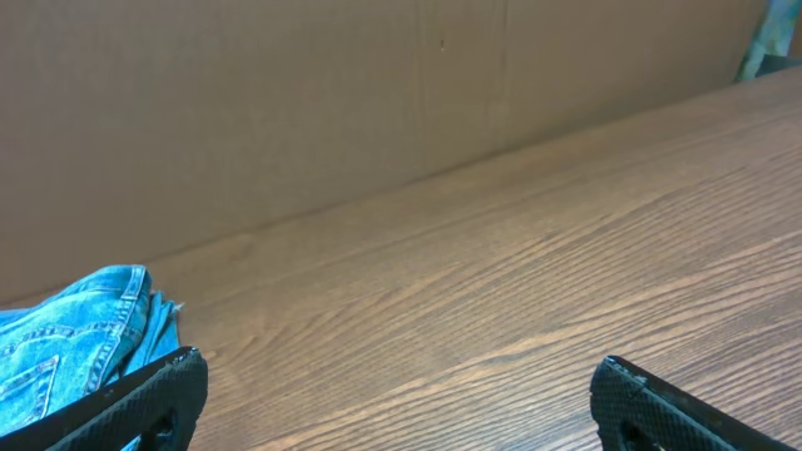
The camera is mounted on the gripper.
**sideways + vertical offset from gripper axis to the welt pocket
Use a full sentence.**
For the TCP to aim directly at the welt pocket, the required in-plane correction is 11.2 inches left and 6.8 inches down.

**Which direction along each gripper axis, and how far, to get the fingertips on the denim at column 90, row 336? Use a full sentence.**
Using the gripper's own axes, the move from the fingertips to the denim at column 90, row 336 is 10.3 inches left, 6.3 inches down and 7.6 inches forward.

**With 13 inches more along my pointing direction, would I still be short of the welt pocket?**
no

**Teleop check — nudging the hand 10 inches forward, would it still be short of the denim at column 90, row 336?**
no

